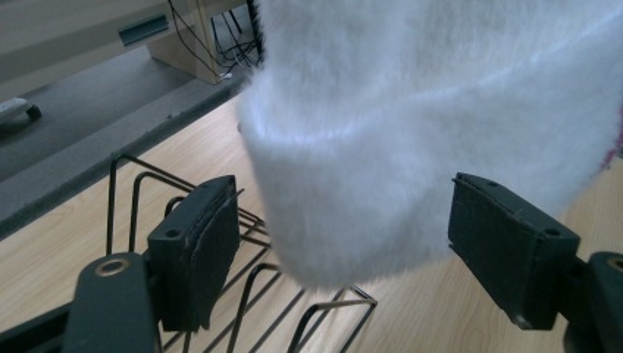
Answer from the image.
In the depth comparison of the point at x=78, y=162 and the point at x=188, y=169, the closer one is the point at x=188, y=169.
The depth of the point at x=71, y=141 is 54.3 inches.
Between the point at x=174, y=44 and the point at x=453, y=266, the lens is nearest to the point at x=453, y=266.
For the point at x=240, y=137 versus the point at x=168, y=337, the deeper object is the point at x=240, y=137.
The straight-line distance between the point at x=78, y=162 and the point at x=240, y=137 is 46.0 inches.
